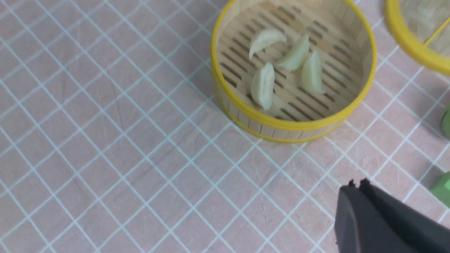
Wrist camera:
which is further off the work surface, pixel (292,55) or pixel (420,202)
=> pixel (292,55)
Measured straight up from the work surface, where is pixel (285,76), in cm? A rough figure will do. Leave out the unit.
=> 3
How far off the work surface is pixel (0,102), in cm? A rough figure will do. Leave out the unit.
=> 0
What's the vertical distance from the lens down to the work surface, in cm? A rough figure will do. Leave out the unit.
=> 44
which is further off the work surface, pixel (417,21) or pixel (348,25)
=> pixel (348,25)
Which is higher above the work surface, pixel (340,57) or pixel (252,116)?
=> pixel (252,116)
